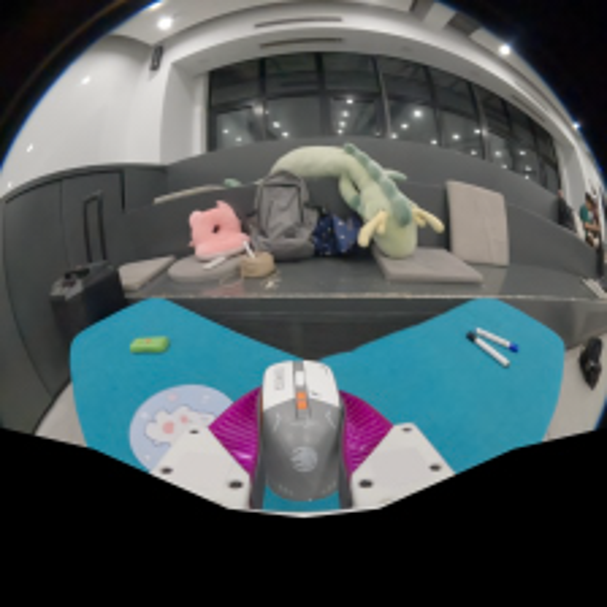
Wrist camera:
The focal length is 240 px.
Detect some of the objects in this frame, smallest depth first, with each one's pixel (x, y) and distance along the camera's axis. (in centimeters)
- green eraser: [150, 342], 48.7 cm
- green dragon plush toy: [394, 223], 88.0 cm
- gray cushion: [426, 264], 92.0 cm
- gray cushion: [191, 269], 99.8 cm
- gray cushion: [478, 218], 101.6 cm
- gray cushion: [134, 275], 101.6 cm
- gray backpack: [283, 223], 106.5 cm
- dark blue bag: [331, 237], 109.3 cm
- pink plush pillow: [215, 231], 122.0 cm

